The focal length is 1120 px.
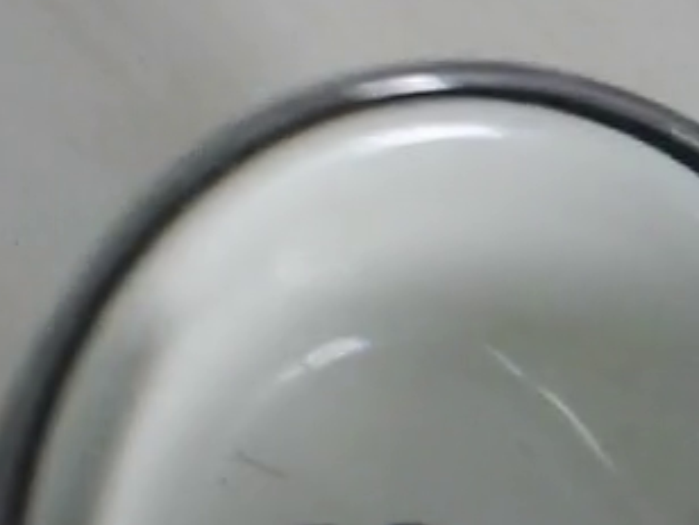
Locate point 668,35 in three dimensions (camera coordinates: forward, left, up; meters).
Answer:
(0.267, -0.076, 0.054)

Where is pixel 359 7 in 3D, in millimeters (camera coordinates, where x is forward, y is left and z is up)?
(242, -2, 54)

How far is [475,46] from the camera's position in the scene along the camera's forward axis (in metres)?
0.249

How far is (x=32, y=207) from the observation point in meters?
0.207

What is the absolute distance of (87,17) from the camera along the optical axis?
221 millimetres

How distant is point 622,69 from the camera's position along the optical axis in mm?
260

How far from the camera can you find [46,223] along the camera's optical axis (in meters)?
0.207

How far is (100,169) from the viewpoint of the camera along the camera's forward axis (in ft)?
0.698

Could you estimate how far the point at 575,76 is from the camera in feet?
0.833

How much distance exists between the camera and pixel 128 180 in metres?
0.214

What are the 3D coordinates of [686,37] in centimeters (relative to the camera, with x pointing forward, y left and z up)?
(26.9, -8.1, 5.4)

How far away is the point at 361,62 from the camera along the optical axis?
0.239 meters
